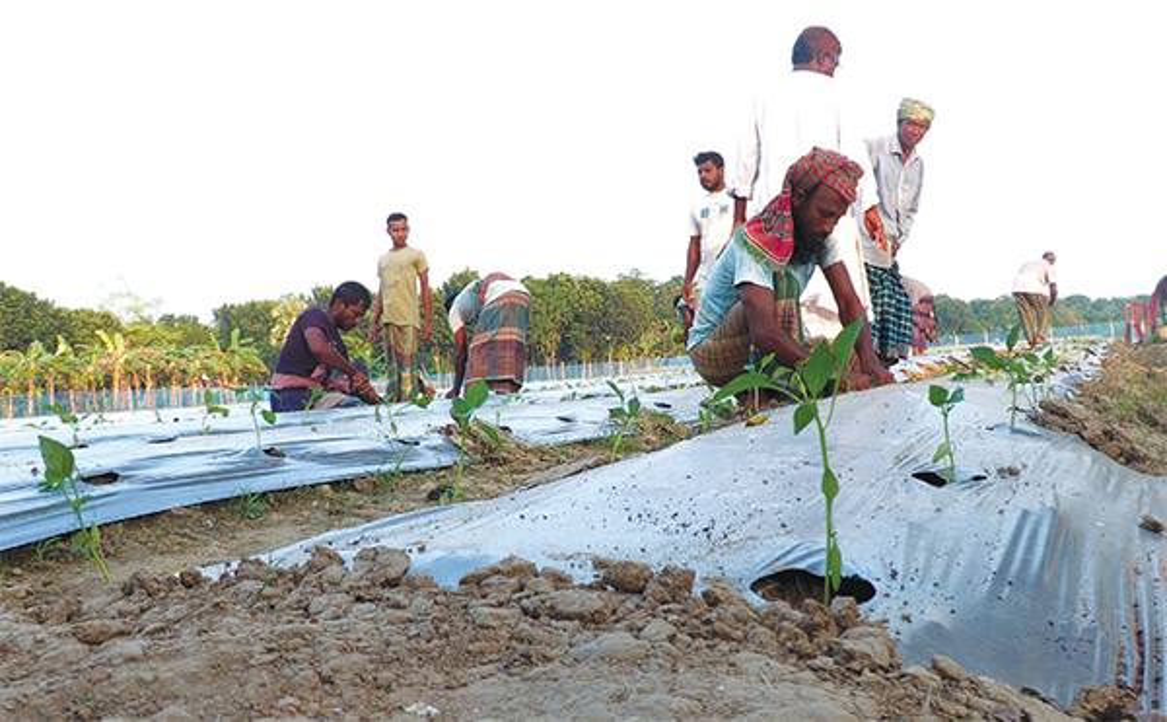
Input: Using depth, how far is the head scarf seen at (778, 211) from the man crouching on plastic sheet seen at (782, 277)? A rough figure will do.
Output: 0.3 m
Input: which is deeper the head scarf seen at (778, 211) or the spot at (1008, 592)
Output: the head scarf seen at (778, 211)
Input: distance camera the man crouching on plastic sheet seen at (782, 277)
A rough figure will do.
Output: 4.0 m
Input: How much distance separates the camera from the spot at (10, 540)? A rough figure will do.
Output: 2.9 m
